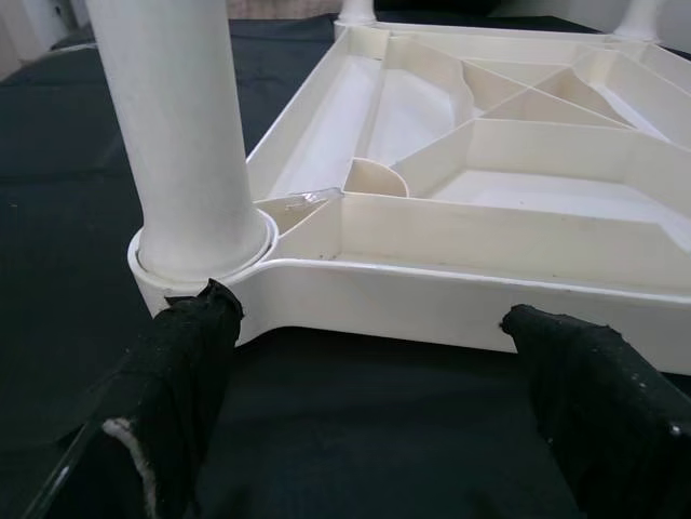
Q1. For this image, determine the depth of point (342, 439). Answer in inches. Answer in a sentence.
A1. I'd estimate 5.9 inches.

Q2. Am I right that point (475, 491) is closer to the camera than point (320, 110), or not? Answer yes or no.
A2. Yes

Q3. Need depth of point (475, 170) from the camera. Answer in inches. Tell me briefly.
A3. Estimated at 11.2 inches.

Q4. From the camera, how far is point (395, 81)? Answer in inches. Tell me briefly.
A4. About 16.7 inches.

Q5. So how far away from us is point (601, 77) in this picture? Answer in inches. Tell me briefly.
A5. Close to 16.6 inches.

